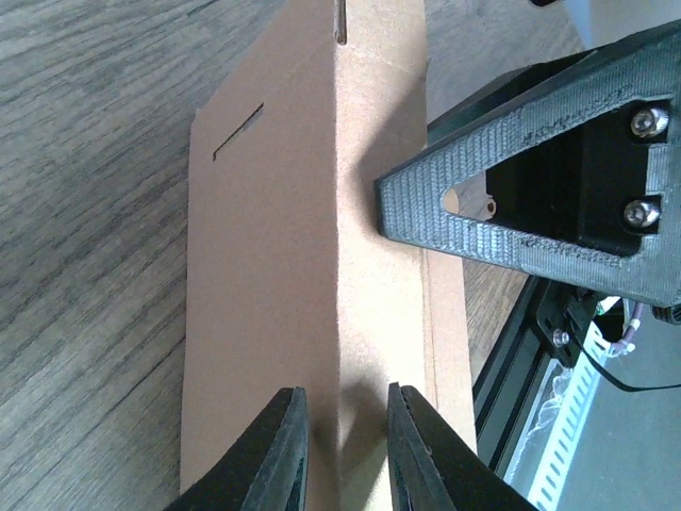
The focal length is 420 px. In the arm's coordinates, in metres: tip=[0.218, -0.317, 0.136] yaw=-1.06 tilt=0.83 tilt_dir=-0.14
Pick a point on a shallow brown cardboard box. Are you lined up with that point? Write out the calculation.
Shallow brown cardboard box: pixel (305, 300)
Where the gripper would land, going straight down: (347, 411)
Offset right in the picture ≈ -0.005 m
Offset up in the picture ≈ 0.026 m
Picture right, in the arm's axes = (cos(yaw), sin(yaw)) = (cos(-1.06), sin(-1.06)) = (0.489, -0.872)
Picture up, in the arm's axes = (-sin(yaw), cos(yaw)) = (0.872, 0.489)
Move = offset right · picture right + offset up · picture up = -0.005 · (0.489, -0.872) + 0.026 · (0.872, 0.489) = (0.020, 0.017) m
Target = tip + move = (0.218, -0.317) + (0.020, 0.017) = (0.238, -0.300) m
Distance to move = √(0.020² + 0.017²) = 0.026 m
Lined up (within 0.02 m)? 0.026 ≥ 0.02, so no
